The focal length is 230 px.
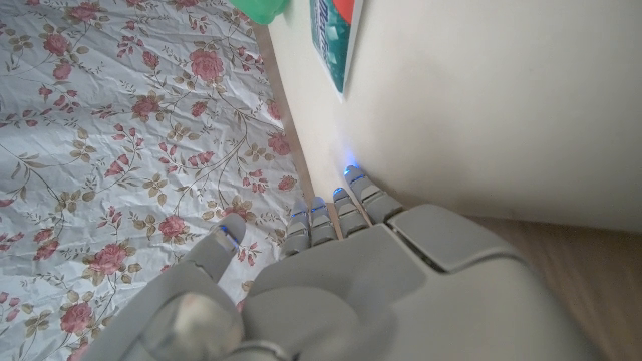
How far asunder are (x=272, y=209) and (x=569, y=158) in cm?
51.1

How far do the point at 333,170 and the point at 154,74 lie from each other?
0.58 m

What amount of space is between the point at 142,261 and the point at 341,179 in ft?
1.49

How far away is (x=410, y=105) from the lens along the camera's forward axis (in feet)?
0.38

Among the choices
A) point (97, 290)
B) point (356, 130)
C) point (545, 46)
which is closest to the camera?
point (545, 46)

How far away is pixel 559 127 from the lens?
0.06 metres

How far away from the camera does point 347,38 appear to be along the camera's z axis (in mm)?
134

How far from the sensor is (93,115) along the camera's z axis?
1.679 feet

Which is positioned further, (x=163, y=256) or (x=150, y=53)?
(x=150, y=53)

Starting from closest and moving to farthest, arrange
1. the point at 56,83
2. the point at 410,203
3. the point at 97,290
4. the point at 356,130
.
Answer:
1. the point at 410,203
2. the point at 356,130
3. the point at 97,290
4. the point at 56,83

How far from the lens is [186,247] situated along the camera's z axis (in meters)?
0.47

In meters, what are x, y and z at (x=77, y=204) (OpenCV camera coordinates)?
(-0.497, 0.035, 0.468)

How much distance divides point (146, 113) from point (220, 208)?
27.8cm

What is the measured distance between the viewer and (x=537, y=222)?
0.08 meters

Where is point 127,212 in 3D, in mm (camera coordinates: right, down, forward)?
(-402, 52, 479)

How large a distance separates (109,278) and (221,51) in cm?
54.6

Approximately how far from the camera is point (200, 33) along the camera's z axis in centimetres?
60.6

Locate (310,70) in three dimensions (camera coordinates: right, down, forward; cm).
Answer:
(-0.6, -11.2, 23.8)

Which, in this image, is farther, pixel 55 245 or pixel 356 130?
pixel 55 245

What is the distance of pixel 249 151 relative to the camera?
560mm

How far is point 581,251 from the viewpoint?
7.0 centimetres

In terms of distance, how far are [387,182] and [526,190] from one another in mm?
83
